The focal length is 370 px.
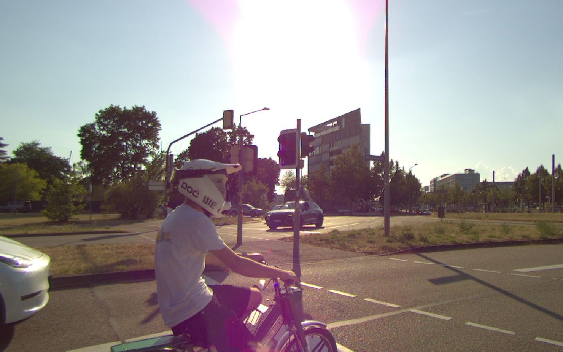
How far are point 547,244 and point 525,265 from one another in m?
4.98

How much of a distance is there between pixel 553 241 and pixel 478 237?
2821 mm

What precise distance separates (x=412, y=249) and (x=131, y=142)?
65.7 metres

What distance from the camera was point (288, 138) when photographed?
966 centimetres

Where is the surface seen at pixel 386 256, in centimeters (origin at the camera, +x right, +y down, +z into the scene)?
(267, 196, 945)

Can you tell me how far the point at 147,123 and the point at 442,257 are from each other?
6865cm

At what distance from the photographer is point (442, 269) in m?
7.77

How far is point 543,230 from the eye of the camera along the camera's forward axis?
13929 millimetres

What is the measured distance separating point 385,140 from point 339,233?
384 centimetres

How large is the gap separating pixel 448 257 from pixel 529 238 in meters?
6.16

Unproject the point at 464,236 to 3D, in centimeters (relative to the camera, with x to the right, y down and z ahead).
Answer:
(617, 197, 1264)

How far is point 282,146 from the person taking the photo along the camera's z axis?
9.85 m

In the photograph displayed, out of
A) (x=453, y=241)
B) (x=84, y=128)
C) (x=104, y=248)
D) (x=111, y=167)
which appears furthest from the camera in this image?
(x=111, y=167)

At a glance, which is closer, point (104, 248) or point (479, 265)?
point (479, 265)

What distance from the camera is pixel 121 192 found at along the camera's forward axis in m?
30.7

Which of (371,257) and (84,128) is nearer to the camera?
(371,257)

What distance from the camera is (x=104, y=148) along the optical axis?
242 feet

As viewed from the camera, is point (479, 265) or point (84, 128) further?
point (84, 128)

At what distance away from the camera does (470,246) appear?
11499 mm

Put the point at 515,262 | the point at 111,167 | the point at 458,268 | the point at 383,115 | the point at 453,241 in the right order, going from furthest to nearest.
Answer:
1. the point at 111,167
2. the point at 383,115
3. the point at 453,241
4. the point at 515,262
5. the point at 458,268

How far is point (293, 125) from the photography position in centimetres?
995

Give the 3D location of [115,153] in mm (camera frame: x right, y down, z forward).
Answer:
(-29741, -3852, 66875)

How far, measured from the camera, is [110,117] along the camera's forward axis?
7563cm
